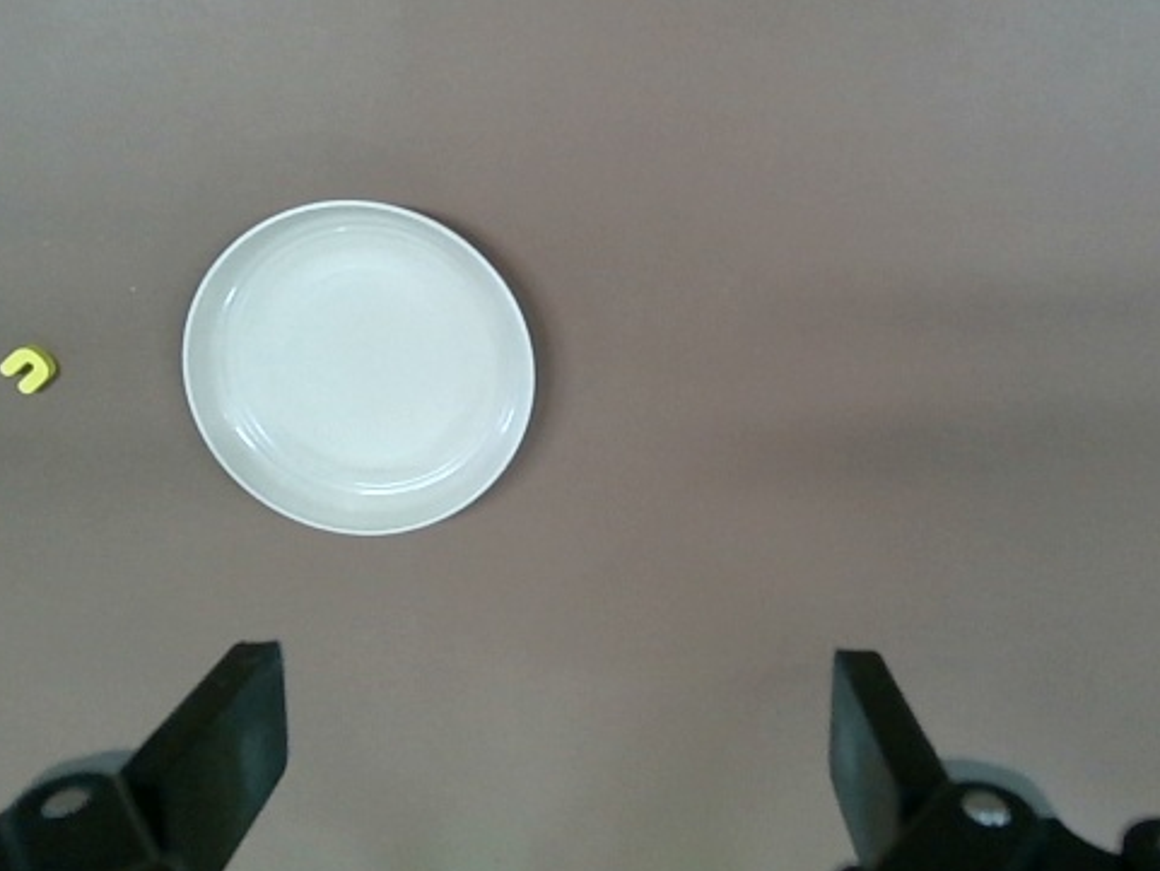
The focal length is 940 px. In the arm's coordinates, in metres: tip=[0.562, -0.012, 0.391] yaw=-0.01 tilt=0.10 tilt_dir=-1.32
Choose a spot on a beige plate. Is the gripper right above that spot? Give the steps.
Beige plate: pixel (362, 367)
Spot straight below the gripper: (584, 288)
Error right in the image ≈ -0.132 m
Error up in the image ≈ -0.045 m
Image right, in the arm's axes = (cos(yaw), sin(yaw)) = (cos(-0.01), sin(-0.01)) = (1.000, -0.010)
Image up, in the arm's axes = (-sin(yaw), cos(yaw)) = (0.010, 1.000)
Move = error right * image right + error up * image up = -0.132 * (1.000, -0.010) + (-0.045) * (0.010, 1.000) = (-0.132, -0.044) m
Goal = tip + move = (0.562, -0.012) + (-0.132, -0.044) = (0.430, -0.056) m
Length of the move = sqrt((-0.132)^2 + (-0.044)^2) = 0.139 m
Lined up (within 0.02 m)? 0.139 >= 0.02, so no
